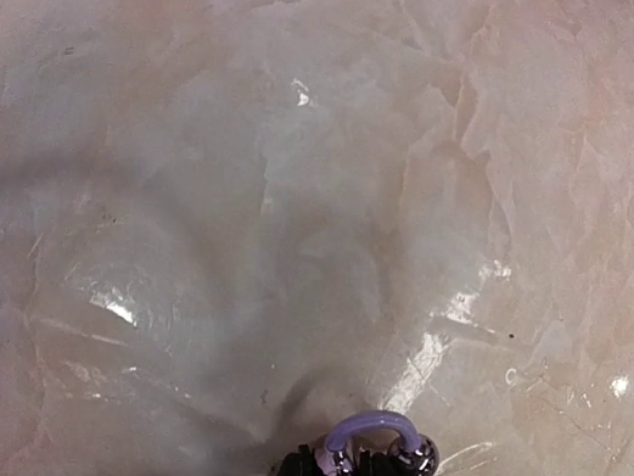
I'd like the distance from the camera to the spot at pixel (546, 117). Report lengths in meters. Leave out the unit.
0.129

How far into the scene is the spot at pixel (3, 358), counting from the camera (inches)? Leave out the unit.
3.3

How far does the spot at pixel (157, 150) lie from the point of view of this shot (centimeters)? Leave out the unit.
9.9

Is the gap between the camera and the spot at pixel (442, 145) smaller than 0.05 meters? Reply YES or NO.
NO

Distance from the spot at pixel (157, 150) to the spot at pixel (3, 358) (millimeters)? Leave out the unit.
65

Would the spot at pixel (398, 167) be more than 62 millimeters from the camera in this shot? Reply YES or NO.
YES

